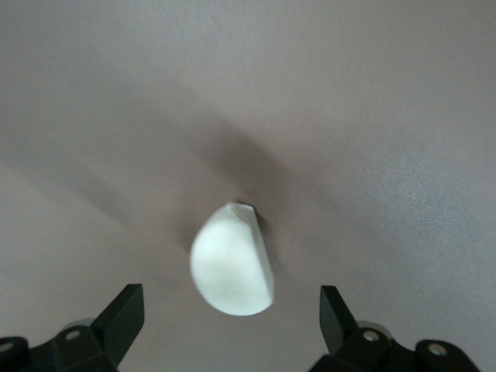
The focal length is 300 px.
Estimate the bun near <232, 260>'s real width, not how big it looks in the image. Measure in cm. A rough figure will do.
4 centimetres.
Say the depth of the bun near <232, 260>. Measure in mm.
166 millimetres.
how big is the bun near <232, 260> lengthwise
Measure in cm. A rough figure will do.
6 centimetres.
